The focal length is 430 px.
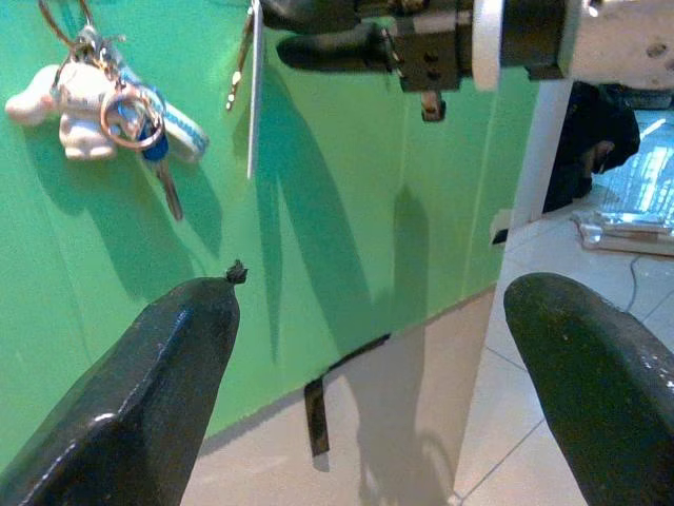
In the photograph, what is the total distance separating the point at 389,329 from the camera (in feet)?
1.398

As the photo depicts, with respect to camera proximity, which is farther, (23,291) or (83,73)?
(23,291)

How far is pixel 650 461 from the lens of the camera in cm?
6.3

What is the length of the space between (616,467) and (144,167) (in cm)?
21.4

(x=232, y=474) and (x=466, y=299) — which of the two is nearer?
(x=232, y=474)

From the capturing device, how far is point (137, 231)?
22.5cm

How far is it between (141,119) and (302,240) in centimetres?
14.7

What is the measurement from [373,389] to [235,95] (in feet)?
1.079

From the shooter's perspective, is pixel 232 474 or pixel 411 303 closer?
pixel 232 474

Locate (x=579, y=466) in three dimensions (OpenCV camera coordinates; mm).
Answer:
(42, 37, 75)

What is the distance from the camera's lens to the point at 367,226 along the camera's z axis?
0.345 meters

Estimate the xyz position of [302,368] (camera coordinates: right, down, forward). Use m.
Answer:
(-0.031, 0.094, 0.358)

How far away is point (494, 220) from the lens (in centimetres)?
47.7

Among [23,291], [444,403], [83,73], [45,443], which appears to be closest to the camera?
[45,443]

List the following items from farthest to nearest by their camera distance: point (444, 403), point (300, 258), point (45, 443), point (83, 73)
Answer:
point (444, 403)
point (300, 258)
point (83, 73)
point (45, 443)

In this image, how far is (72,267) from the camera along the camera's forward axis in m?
0.212

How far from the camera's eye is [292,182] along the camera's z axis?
0.282m

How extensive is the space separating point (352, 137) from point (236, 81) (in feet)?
0.311

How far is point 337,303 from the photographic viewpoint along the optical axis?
0.356 meters

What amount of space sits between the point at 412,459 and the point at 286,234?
1.457 ft

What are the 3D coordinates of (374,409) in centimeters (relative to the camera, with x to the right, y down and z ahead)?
(3.7, 16.9, 47.1)

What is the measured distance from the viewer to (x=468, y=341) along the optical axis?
1.862ft

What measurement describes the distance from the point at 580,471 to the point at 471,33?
160mm
